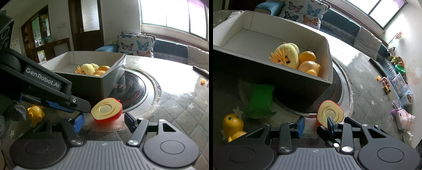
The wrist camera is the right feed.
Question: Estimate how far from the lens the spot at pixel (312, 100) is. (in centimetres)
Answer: Approximately 22.0 centimetres.

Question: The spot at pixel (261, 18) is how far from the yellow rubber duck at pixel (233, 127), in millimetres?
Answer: Approximately 288 millimetres.

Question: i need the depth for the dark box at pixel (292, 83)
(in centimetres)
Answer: Approximately 17.7 centimetres.

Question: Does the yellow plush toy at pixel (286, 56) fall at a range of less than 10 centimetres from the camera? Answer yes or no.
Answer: No.

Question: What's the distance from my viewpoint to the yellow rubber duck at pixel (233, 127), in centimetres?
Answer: Approximately 9.5 centimetres.

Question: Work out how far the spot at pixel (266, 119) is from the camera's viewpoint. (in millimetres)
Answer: Approximately 157 millimetres.

